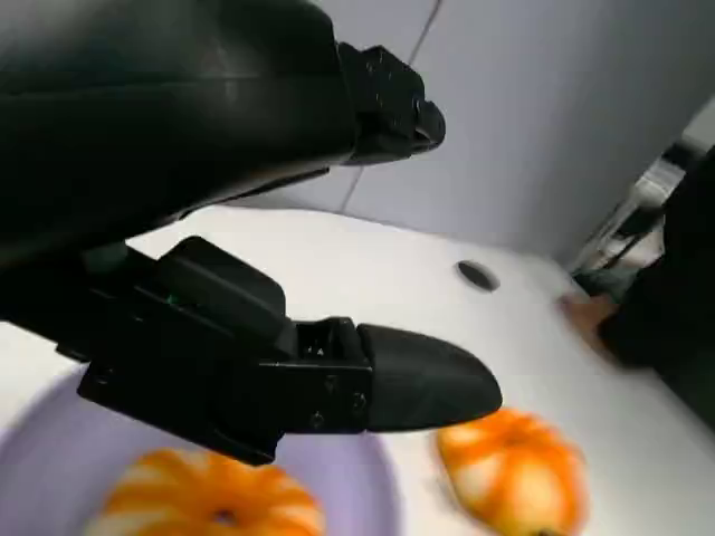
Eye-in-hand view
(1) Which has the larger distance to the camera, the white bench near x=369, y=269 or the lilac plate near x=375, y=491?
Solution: The white bench, I'd say.
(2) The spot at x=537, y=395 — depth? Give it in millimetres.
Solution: The camera is 365 millimetres from the spot at x=537, y=395.
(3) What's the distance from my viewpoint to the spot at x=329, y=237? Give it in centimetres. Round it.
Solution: The depth is 44 centimetres.
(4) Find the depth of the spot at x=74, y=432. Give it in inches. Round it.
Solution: 9 inches or so.
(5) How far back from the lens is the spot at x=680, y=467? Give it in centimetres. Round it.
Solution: Somewhere near 36 centimetres.
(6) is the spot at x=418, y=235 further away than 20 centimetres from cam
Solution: Yes.
